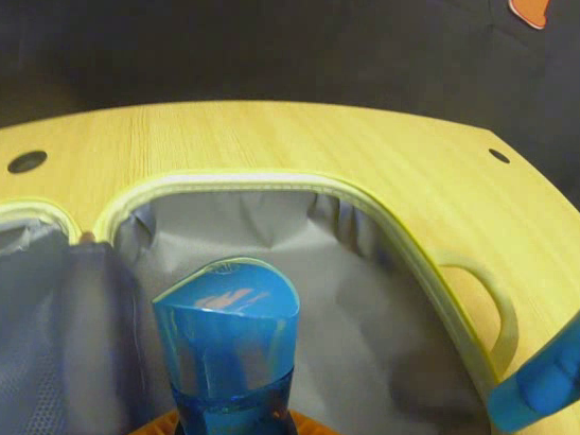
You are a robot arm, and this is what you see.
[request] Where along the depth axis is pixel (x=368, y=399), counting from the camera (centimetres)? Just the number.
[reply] 19.7
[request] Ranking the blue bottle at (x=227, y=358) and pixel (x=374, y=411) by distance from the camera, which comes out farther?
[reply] pixel (x=374, y=411)
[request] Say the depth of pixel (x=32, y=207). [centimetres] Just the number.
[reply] 20.3
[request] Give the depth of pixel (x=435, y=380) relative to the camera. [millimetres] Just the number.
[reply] 191
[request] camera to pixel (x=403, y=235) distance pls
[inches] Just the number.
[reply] 9.4
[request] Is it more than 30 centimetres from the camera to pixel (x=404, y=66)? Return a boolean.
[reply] True
